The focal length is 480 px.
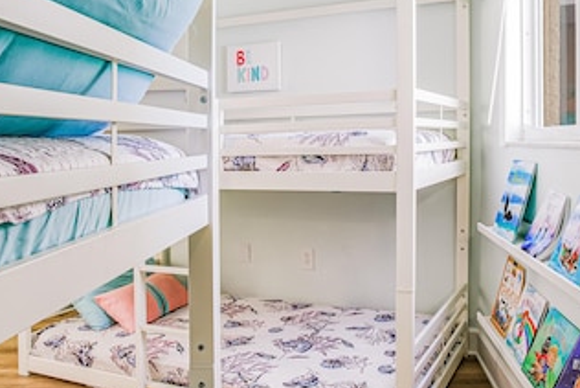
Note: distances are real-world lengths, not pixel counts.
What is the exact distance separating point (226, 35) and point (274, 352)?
5.90ft

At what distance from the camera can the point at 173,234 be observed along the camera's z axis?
104cm

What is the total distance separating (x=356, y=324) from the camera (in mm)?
2441

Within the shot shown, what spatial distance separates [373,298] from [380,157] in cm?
117

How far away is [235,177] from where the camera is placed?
1968 mm

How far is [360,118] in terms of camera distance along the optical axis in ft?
8.40

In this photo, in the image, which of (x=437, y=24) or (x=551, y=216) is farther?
(x=437, y=24)

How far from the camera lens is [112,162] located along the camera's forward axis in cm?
81

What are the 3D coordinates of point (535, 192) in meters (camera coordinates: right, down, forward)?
(0.91, -0.01, 1.71)

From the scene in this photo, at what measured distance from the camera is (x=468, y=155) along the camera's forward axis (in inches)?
93.7

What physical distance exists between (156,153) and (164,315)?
152 cm

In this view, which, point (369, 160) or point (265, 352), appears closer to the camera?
point (369, 160)

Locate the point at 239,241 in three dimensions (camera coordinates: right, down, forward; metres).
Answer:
(-0.29, 0.27, 2.94)

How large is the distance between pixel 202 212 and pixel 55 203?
0.54m

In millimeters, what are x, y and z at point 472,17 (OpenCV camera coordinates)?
(953, -918, 2334)

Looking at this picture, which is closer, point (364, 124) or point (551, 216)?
point (551, 216)

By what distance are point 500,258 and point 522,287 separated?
0.35 m

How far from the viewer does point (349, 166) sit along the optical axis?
1775 mm

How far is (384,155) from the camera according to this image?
172 cm

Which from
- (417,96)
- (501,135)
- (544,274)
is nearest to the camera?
(544,274)

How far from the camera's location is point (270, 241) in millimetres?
2869

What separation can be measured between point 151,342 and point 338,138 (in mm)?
1209

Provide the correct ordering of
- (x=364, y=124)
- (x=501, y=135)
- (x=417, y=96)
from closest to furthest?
(x=417, y=96) < (x=501, y=135) < (x=364, y=124)
